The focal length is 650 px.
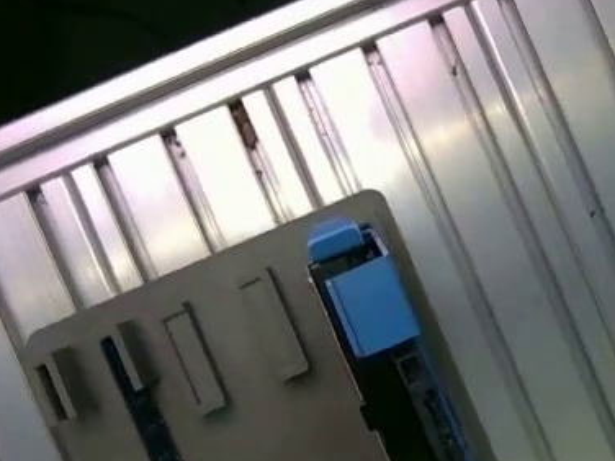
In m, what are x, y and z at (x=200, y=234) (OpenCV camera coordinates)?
(-0.057, 0.002, 0.360)

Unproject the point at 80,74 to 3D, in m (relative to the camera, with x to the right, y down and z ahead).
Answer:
(-0.405, -0.281, 1.231)

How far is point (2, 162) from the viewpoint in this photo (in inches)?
14.98

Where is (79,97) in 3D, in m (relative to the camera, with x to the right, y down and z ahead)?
(-0.123, -0.072, 0.370)

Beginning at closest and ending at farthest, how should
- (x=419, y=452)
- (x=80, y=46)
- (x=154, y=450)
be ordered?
(x=419, y=452) < (x=154, y=450) < (x=80, y=46)

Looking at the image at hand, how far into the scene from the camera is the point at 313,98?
362 mm

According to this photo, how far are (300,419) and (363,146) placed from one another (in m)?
0.151

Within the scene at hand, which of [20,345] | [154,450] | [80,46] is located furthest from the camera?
[80,46]

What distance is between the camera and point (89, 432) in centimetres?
35.6

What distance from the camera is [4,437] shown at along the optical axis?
369 mm

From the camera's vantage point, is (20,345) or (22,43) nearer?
(20,345)

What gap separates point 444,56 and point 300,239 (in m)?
0.129

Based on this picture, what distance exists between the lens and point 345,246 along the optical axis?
191 mm

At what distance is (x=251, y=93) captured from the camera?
1.189ft

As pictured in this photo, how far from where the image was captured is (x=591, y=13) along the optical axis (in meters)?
0.349

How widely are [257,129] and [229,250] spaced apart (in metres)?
0.068

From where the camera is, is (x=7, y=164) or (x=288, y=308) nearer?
(x=288, y=308)

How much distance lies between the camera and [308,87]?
363 millimetres

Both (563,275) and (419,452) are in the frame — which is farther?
(563,275)

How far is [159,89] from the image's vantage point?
14.51 inches

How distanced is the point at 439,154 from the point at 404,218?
0.131 feet

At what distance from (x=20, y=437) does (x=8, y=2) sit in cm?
109.4

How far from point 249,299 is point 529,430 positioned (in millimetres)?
169
